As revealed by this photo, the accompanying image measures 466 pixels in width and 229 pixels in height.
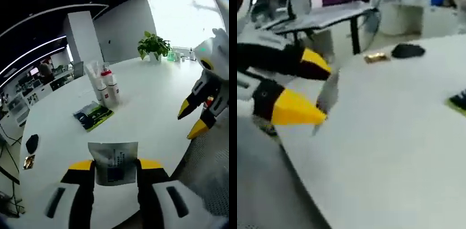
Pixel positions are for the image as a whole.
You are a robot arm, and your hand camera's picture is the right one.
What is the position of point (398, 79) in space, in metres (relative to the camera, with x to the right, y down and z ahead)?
(0.098, -0.077, 0.397)

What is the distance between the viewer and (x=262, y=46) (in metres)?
0.176

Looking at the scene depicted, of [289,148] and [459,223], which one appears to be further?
[289,148]

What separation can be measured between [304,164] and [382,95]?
0.618ft

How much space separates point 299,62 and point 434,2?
2.995 m

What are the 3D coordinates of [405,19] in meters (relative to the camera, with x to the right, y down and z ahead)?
(0.858, -1.840, 3.177)

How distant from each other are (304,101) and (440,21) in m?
2.795

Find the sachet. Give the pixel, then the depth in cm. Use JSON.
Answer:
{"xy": [326, 91], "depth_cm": 16.9}

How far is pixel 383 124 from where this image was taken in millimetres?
284

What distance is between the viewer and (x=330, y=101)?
0.168m

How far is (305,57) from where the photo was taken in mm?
195

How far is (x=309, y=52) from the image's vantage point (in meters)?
0.202

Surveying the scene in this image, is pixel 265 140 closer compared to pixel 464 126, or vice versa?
pixel 464 126

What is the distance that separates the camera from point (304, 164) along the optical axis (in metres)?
0.251

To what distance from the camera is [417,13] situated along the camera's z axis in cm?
309.7

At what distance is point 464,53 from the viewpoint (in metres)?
0.531

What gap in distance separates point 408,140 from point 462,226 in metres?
0.135
